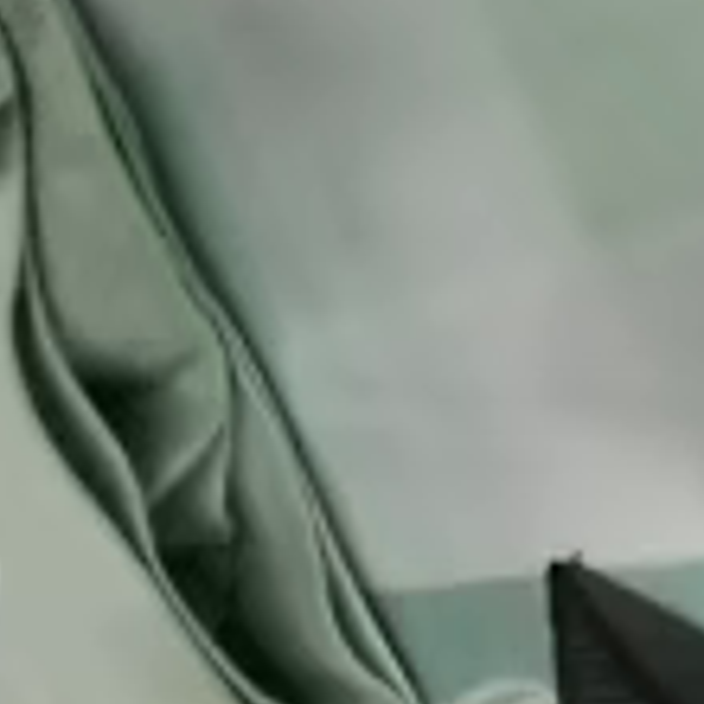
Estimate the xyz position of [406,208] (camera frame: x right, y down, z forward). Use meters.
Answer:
(0.007, -0.020, 0.199)

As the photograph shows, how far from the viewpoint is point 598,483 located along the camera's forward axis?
20.4 centimetres

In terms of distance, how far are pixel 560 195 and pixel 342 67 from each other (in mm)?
34

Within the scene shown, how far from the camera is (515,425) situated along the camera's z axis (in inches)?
8.16

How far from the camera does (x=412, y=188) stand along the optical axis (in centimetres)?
19.6

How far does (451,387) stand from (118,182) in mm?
58

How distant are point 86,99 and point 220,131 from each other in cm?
2.1

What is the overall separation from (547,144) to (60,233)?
0.260ft

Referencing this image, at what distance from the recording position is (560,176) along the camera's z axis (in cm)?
18.4

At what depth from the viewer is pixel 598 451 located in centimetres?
20.1

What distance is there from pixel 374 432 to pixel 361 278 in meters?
0.026

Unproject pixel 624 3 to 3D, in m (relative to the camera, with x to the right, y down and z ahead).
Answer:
(0.031, -0.040, 0.168)

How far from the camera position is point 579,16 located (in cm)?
17.2

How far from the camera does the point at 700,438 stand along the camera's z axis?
7.56 inches

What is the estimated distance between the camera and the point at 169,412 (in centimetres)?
23.0

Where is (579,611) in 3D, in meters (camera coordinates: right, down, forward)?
(0.028, 0.032, 0.185)

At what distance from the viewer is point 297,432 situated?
23.1 centimetres
